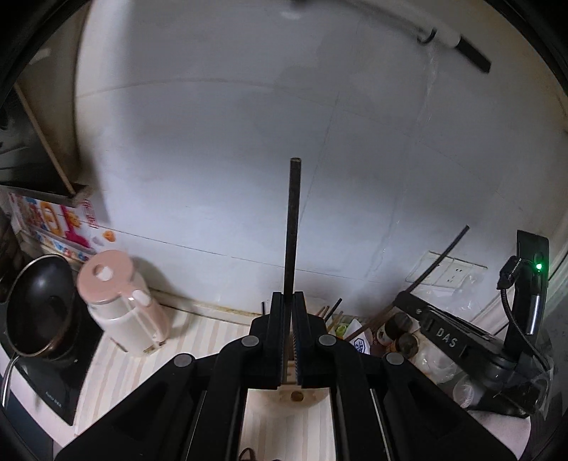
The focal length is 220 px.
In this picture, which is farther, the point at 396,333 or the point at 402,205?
the point at 396,333

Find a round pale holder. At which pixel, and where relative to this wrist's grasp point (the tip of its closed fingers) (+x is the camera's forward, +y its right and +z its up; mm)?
(296, 394), offset (111, 16, -174)

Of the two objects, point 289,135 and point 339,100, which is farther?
point 289,135

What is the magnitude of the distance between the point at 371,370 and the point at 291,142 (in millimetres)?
238

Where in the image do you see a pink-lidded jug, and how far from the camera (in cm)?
(120, 301), 26.5 cm

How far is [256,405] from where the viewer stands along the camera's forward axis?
287 millimetres

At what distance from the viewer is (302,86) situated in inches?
7.44

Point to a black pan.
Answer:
[38, 305]

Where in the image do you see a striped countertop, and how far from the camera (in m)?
(202, 340), 0.444 m

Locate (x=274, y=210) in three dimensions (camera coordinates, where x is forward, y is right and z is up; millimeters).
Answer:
(305, -15, 43)

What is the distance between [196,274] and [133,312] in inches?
6.08

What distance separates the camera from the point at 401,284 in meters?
0.387

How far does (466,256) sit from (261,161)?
1.386ft

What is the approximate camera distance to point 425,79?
0.155 m

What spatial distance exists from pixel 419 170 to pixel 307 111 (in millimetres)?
164

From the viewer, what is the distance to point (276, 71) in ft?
0.586

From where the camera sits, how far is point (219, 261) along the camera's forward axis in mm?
381

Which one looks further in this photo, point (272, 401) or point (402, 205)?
point (402, 205)

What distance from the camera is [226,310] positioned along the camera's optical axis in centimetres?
48.2

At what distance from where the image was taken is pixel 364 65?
163 mm

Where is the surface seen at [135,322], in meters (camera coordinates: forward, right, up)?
(0.302, -0.267, -0.147)
